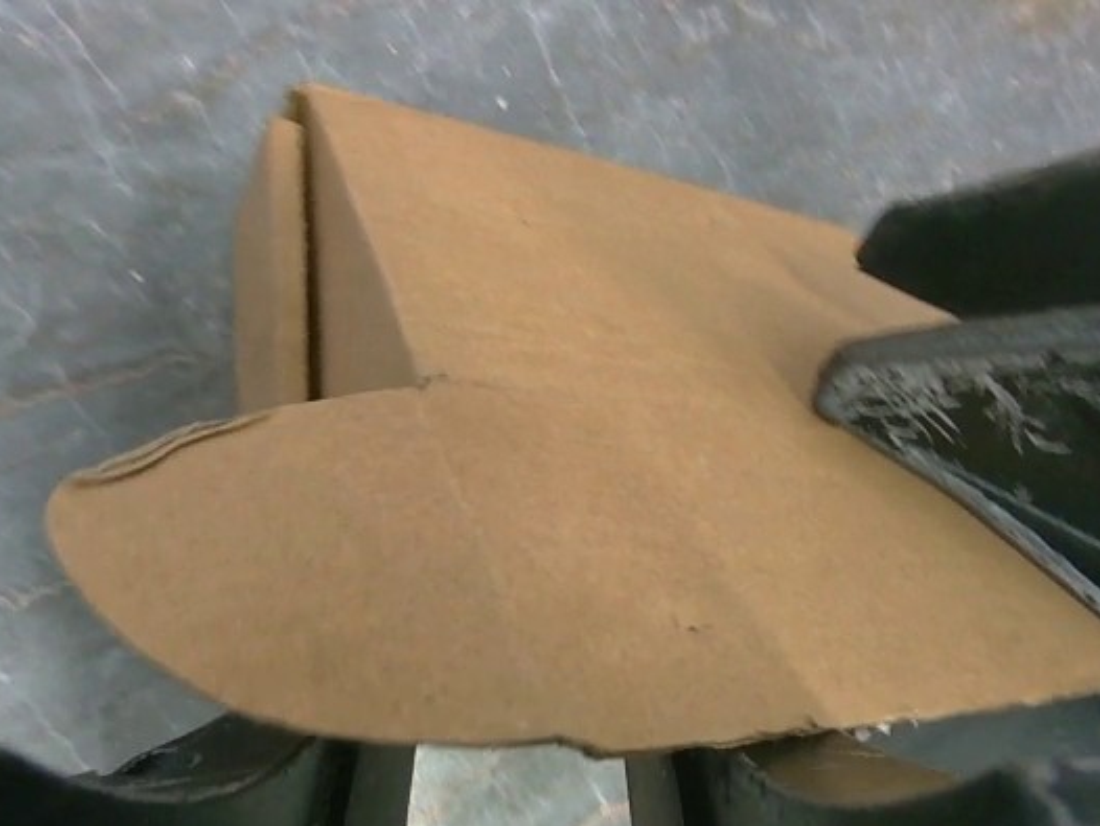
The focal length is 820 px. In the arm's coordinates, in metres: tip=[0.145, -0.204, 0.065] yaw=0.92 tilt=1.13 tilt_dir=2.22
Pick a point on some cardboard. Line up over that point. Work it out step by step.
Cardboard: at (565, 511)
Going straight down, the gripper lands at: (516, 611)
Gap right in the image: about -0.023 m, after correcting for the viewing angle (in raw pixels, the point is right of the landing spot)
Gap up in the image: about 0.007 m
Image right, in the arm's axes = (cos(yaw), sin(yaw)) = (cos(0.92), sin(0.92)) = (0.606, 0.796)
Image up, in the arm's axes = (-sin(yaw), cos(yaw)) = (-0.796, 0.606)
Move = gap right * image right + gap up * image up = -0.023 * (0.606, 0.796) + 0.007 * (-0.796, 0.606) = (-0.020, -0.014) m
Target = tip + move = (0.145, -0.204) + (-0.020, -0.014) = (0.125, -0.218) m
Distance to move = sqrt((-0.020)^2 + (-0.014)^2) = 0.024 m
Lined up before the move (within 0.02 m)? 0.024 >= 0.02, so no
